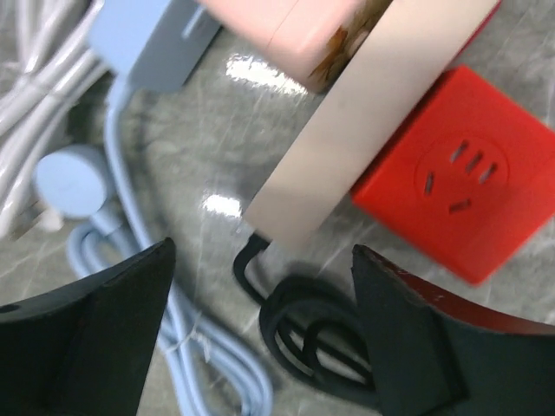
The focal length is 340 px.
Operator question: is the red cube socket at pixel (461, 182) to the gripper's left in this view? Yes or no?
no
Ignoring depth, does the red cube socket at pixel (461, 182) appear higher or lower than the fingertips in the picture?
higher
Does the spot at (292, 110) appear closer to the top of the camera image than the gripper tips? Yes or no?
yes
